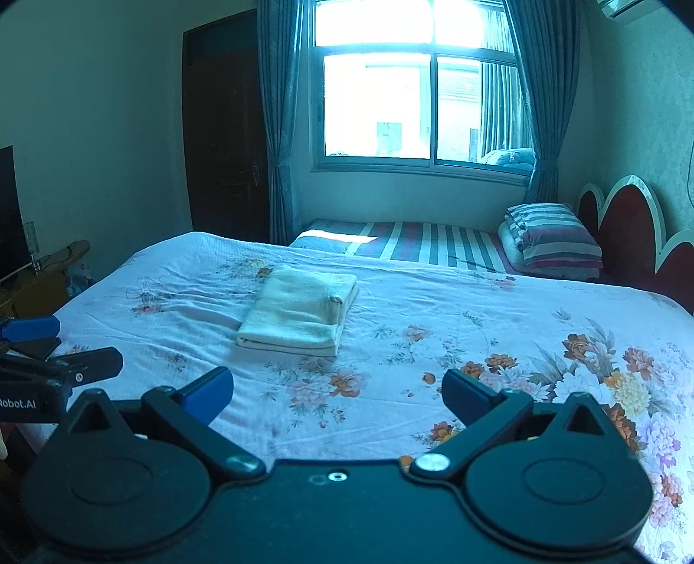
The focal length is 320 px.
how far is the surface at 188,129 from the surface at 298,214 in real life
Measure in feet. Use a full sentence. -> The distance of the surface at 298,214 from the surface at 188,129 is about 4.4 ft.
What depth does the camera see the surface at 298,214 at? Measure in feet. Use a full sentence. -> From the viewpoint of this photo, the surface at 298,214 is 7.8 ft away.
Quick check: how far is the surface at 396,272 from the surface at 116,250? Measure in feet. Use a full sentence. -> The straight-line distance between the surface at 396,272 and the surface at 116,250 is 7.4 ft.
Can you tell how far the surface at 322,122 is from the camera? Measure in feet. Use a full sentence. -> The estimated depth of the surface at 322,122 from the camera is 7.1 ft.
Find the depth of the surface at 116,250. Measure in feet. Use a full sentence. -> Relative to the camera, the surface at 116,250 sits at a depth of 6.7 ft.
